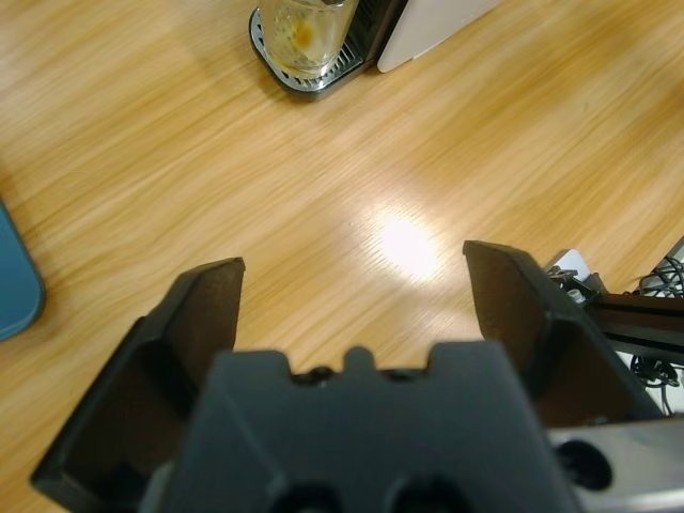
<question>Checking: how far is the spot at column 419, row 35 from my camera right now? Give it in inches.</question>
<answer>It's roughly 11 inches from the lens.</answer>
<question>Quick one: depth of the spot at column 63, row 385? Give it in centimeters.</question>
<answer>About 25 centimeters from the camera.</answer>
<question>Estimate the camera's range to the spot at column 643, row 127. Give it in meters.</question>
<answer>Around 0.39 meters.</answer>
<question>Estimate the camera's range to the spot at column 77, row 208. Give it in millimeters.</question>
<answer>253 millimeters.</answer>
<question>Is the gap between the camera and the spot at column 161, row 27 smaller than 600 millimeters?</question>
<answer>Yes.</answer>
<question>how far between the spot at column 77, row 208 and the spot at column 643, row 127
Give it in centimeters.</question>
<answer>About 62 centimeters apart.</answer>
